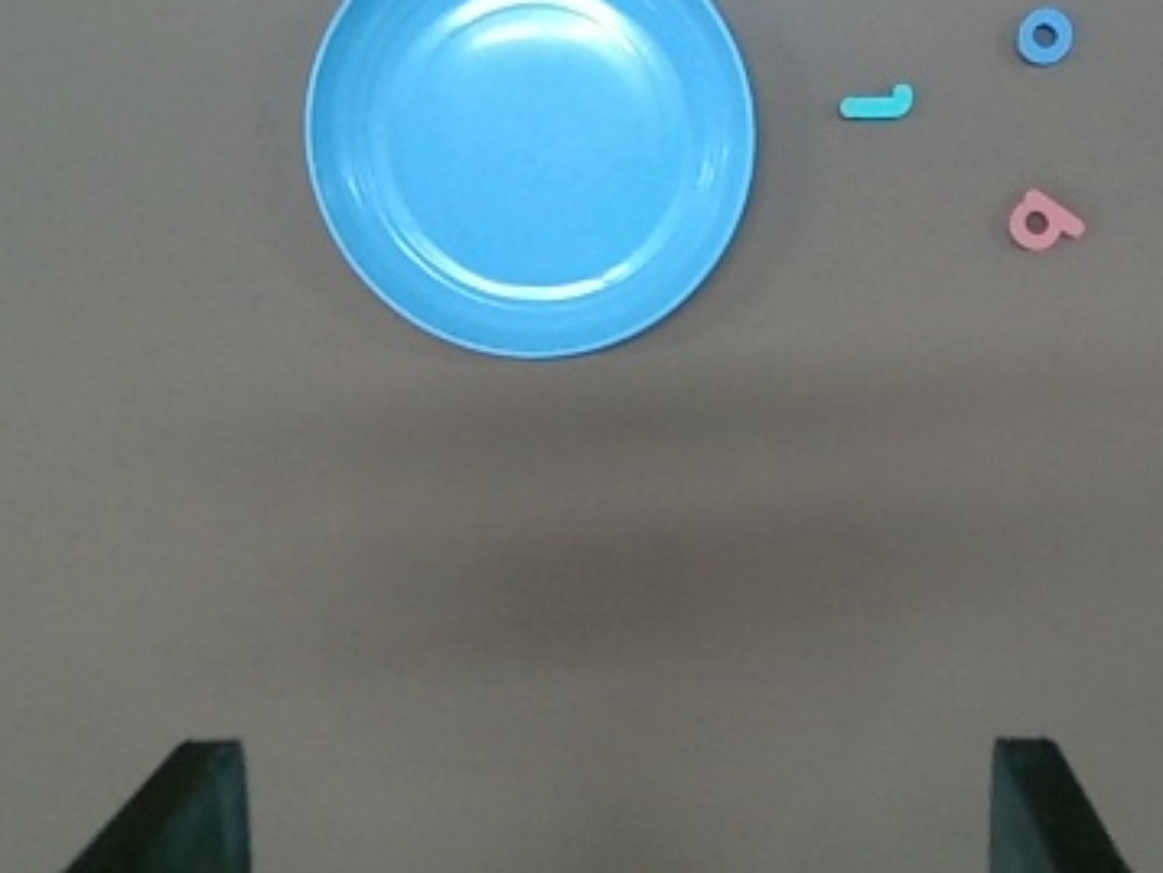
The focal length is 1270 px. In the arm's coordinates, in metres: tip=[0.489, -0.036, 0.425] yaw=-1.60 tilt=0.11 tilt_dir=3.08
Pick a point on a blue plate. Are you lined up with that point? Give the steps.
Blue plate: pixel (535, 131)
Going straight down, the gripper lands at: (684, 242)
Offset right in the image ≈ -0.067 m
Offset up in the image ≈ 0.051 m
Image right, in the arm's axes = (cos(yaw), sin(yaw)) = (cos(-1.60), sin(-1.60)) = (-0.029, -1.000)
Image up, in the arm's axes = (-sin(yaw), cos(yaw)) = (1.000, -0.029)
Move = offset right × image right + offset up × image up = -0.067 × (-0.029, -1.000) + 0.051 × (1.000, -0.029) = (0.053, 0.066) m
Target = tip + move = (0.489, -0.036) + (0.053, 0.066) = (0.542, 0.030) m
Length of the move = √(0.053² + 0.066²) = 0.085 m
Lined up (within 0.02 m)? 0.085 ≥ 0.02, so no
